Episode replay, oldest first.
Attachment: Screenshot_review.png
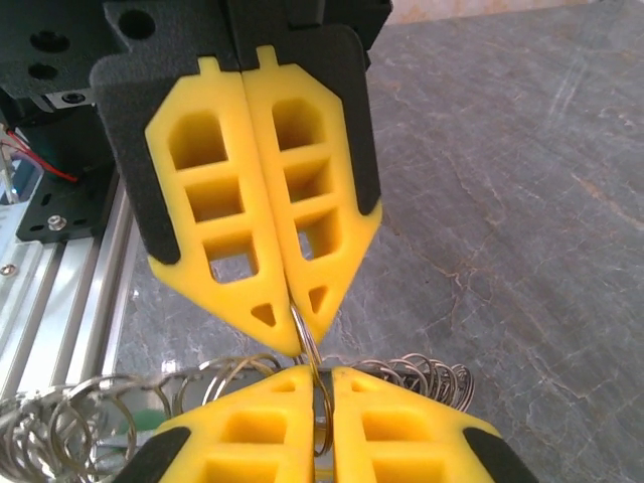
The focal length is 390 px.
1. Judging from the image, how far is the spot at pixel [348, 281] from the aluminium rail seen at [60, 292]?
294 millimeters
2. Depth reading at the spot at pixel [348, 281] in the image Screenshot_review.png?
92 millimeters
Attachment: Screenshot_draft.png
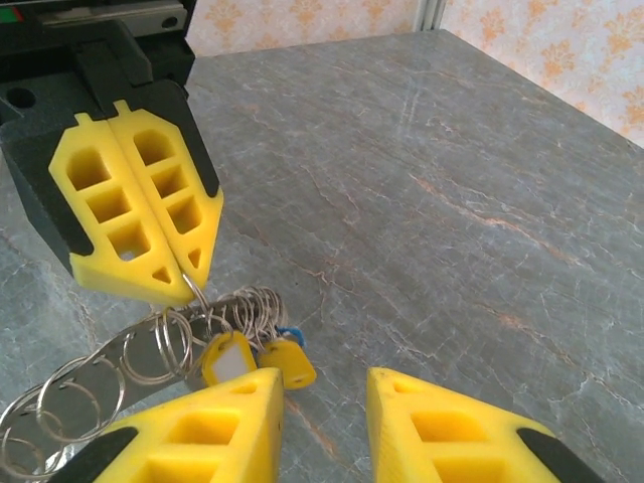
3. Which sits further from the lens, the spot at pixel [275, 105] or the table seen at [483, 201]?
the spot at pixel [275, 105]
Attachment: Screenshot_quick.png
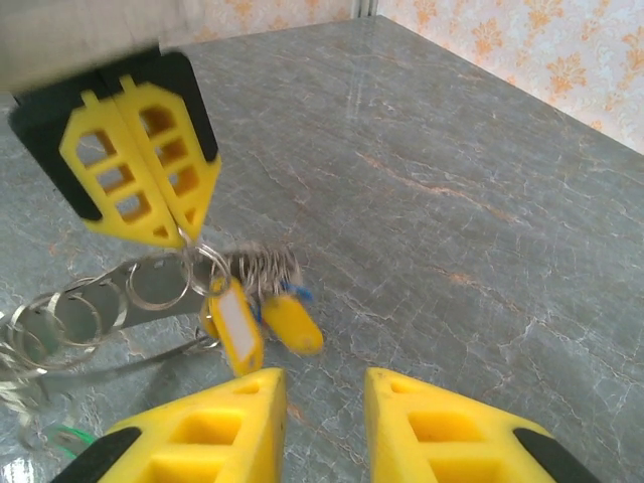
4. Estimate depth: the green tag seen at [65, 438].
223 millimeters
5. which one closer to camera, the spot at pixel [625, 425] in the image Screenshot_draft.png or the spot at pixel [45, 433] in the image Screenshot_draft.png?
the spot at pixel [45, 433] in the image Screenshot_draft.png
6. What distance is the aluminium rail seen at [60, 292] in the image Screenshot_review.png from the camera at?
298 millimeters
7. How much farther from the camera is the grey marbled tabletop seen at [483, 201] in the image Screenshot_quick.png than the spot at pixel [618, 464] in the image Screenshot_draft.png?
154 millimeters
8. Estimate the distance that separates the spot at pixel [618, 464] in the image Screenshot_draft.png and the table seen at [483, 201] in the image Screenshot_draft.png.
240 millimeters
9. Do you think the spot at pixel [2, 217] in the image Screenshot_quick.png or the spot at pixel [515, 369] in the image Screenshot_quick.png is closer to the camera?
the spot at pixel [515, 369] in the image Screenshot_quick.png
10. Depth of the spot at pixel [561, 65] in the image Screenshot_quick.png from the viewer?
533 millimeters
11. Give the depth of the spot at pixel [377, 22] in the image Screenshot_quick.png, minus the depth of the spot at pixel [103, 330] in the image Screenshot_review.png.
455 millimeters
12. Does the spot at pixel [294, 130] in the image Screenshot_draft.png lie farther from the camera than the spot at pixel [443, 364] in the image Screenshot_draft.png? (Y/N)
Y
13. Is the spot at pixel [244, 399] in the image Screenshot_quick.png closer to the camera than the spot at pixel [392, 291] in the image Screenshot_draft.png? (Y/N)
Y
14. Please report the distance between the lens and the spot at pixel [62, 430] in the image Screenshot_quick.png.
225 millimeters
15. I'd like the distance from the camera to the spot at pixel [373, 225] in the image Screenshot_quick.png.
358 millimeters
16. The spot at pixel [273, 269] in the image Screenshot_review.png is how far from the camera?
84 millimeters
